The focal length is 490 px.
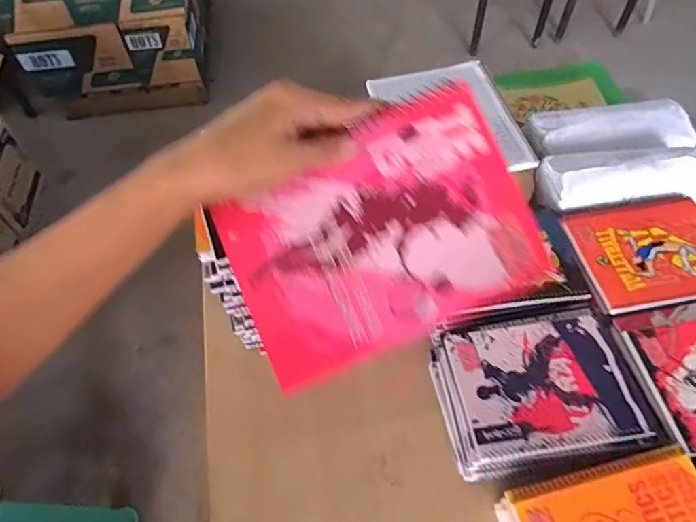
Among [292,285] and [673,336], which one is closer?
[292,285]

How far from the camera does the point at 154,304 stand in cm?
158.8

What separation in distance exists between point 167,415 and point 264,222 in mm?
1403

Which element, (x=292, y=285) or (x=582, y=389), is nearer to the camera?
(x=292, y=285)

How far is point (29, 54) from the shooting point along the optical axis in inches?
92.70

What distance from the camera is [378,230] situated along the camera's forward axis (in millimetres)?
323

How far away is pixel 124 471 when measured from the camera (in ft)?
4.836

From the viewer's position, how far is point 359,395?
64.8 centimetres

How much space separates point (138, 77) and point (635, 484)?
2.749 m

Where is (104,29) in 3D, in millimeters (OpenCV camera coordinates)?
(-1160, -1102, 2298)

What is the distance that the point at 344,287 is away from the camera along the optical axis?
315 millimetres

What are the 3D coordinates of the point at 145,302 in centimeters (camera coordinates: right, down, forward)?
(-66.4, 13.5, 158.8)

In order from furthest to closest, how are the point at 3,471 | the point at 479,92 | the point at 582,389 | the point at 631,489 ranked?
the point at 3,471, the point at 479,92, the point at 582,389, the point at 631,489

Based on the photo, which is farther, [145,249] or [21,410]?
[21,410]

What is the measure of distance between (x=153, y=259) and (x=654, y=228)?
1.382 m

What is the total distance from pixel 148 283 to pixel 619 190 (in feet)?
4.490

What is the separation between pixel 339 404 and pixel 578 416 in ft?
0.938

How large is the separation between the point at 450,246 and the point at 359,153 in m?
0.087

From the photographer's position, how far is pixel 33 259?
0.288 m

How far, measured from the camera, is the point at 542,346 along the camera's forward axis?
603mm

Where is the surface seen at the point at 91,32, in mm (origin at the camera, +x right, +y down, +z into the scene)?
(-1235, -1101, 2322)

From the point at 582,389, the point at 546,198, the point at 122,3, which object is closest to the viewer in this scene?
the point at 582,389

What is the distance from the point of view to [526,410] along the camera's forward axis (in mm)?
558
